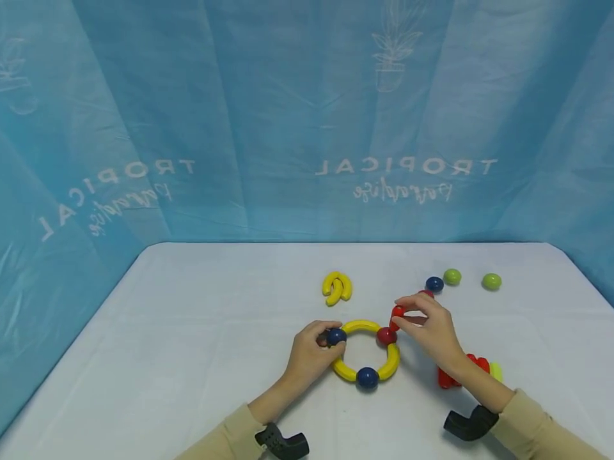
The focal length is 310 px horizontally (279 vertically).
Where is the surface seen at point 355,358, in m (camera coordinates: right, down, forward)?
(0.083, 0.243, 0.522)

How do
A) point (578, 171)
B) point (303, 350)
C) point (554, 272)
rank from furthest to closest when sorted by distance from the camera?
1. point (554, 272)
2. point (578, 171)
3. point (303, 350)

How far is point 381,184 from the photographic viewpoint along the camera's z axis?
0.68 metres

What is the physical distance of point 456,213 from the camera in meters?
0.71

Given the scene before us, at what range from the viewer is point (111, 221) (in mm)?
664

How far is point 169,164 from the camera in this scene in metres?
0.66

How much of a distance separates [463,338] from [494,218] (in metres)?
0.35

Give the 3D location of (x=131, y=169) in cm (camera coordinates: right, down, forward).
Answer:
(-36.1, -14.1, 66.5)

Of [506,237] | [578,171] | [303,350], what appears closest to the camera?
[303,350]

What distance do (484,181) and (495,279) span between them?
0.756 ft

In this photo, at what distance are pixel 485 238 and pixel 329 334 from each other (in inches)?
20.13

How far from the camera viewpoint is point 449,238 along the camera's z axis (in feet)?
2.55

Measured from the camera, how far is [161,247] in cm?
79.5

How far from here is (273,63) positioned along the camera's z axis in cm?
52.4

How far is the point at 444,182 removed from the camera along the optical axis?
2.103ft

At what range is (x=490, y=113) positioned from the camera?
54.6 centimetres

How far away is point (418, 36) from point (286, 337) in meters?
0.60

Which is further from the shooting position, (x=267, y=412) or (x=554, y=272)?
(x=554, y=272)

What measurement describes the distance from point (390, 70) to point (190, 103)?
1.194ft

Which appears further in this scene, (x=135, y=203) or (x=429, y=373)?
(x=135, y=203)

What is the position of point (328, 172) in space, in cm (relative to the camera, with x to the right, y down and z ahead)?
(4.7, -13.6, 65.2)

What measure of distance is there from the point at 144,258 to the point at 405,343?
61.8 cm
